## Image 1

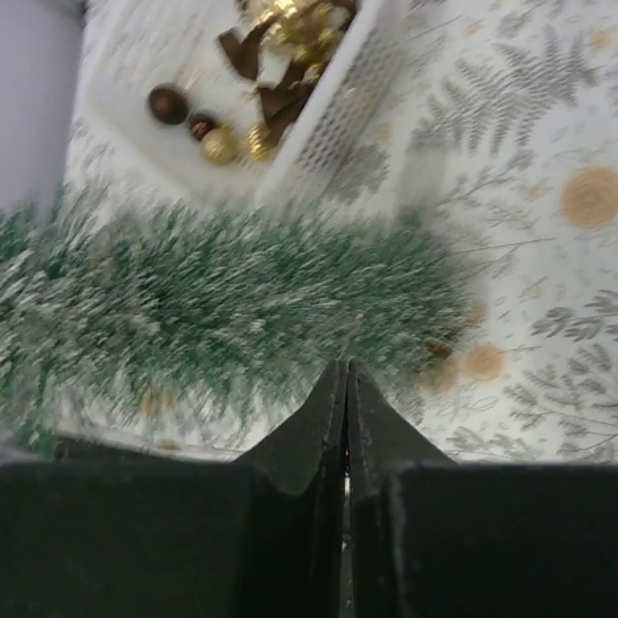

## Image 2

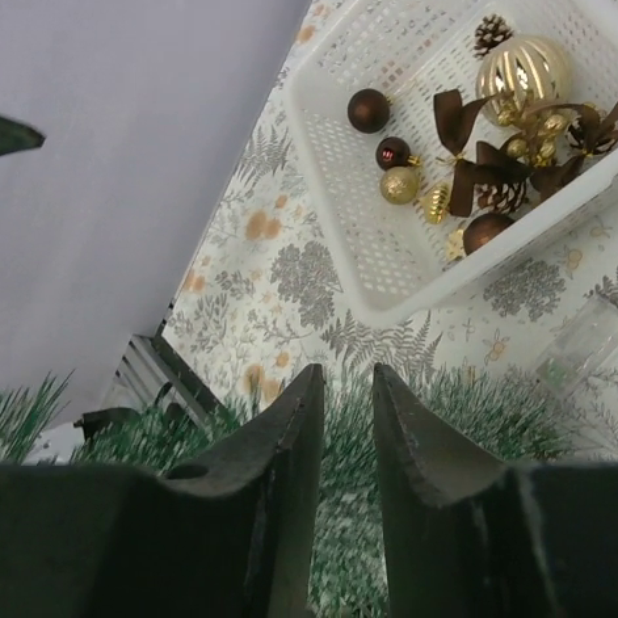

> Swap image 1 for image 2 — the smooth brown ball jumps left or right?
right
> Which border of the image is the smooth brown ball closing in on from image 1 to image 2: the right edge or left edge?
right edge
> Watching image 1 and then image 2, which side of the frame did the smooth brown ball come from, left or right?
left
